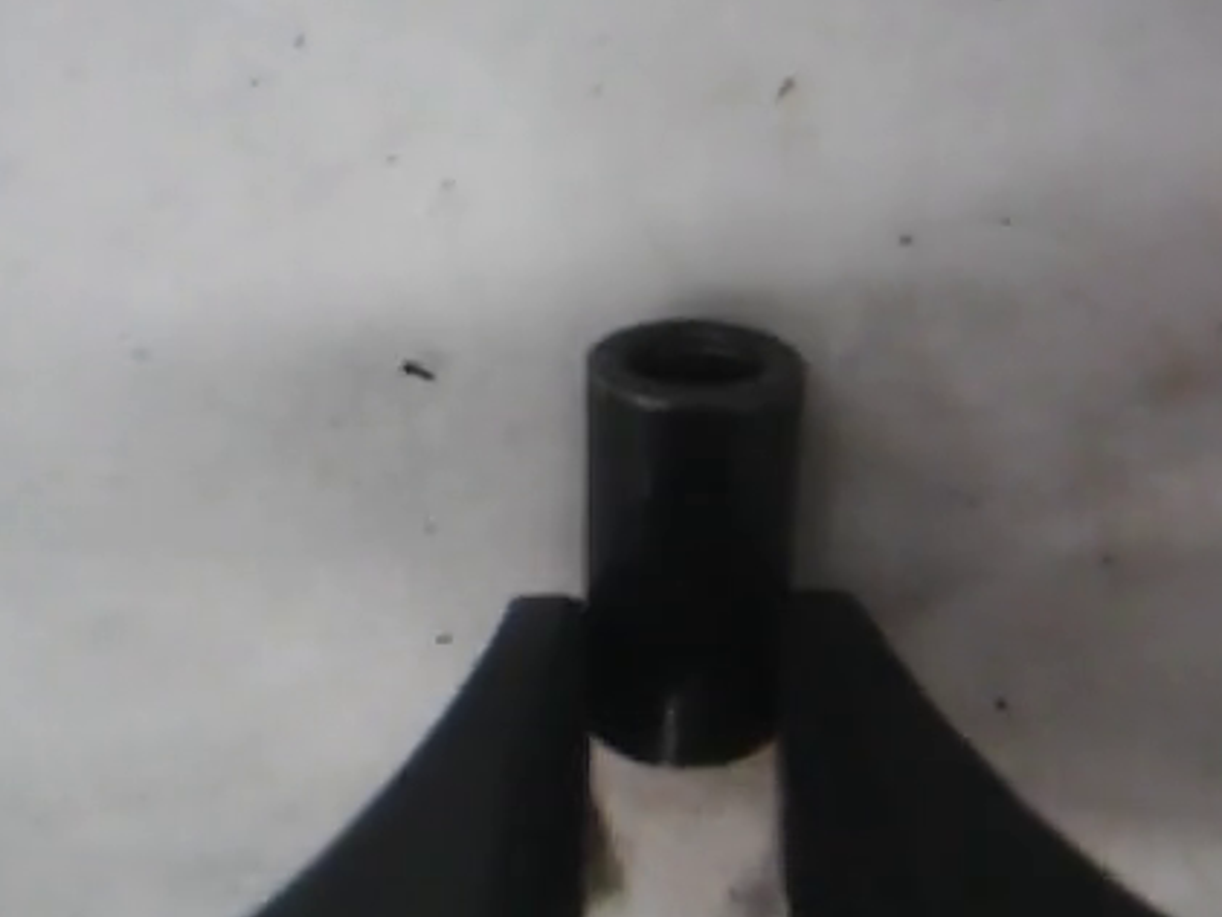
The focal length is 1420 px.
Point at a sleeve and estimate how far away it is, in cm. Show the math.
Position in the image: (692, 439)
Endpoints: (696, 320), (696, 764)
Size in pixels = 764 - 320 = 444 px
Physical size: about 3.6 cm
Distance = focal length * physical size / size in pixels = 1420 * 3.6 / 444 = 11.5 cm
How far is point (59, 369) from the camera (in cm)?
13.6
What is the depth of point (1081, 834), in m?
0.136
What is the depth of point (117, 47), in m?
0.126
